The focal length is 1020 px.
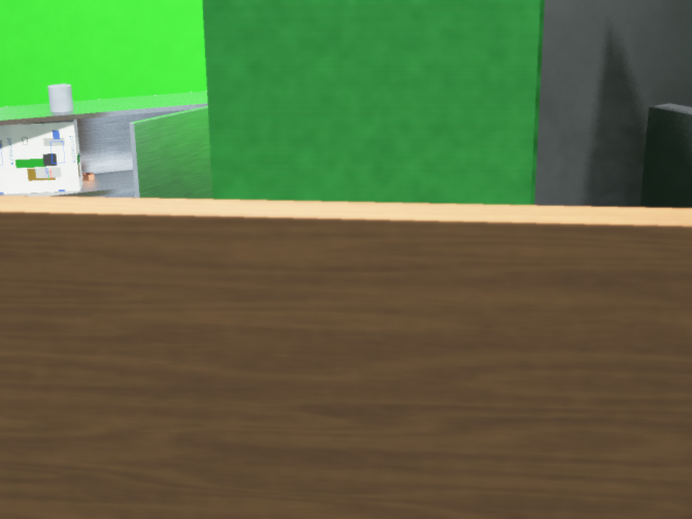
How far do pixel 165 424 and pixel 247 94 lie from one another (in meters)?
0.346

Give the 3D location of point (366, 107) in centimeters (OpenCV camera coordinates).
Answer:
(1.3, -9.8, 66.3)

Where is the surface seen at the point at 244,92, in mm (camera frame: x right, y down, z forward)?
(-66, -109, 666)

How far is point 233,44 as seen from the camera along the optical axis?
65.7 cm

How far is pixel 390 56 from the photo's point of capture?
65.1 cm

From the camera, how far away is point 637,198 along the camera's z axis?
903mm

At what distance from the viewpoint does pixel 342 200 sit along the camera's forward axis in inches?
26.95

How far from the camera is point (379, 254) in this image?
0.334 metres

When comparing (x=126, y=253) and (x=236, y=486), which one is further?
(x=236, y=486)

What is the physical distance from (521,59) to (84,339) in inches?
15.13

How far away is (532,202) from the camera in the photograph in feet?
2.240

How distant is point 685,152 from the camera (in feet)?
2.682

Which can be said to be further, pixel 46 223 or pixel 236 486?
pixel 236 486

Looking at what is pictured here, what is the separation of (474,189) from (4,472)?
38.5cm

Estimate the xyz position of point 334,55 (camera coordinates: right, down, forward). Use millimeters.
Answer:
(-8, -130, 654)

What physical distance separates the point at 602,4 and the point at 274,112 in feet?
1.230

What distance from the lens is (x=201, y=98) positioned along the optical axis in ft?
7.717

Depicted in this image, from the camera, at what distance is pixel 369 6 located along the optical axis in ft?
2.108

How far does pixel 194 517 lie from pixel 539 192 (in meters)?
0.699

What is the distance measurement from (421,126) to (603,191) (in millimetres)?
330
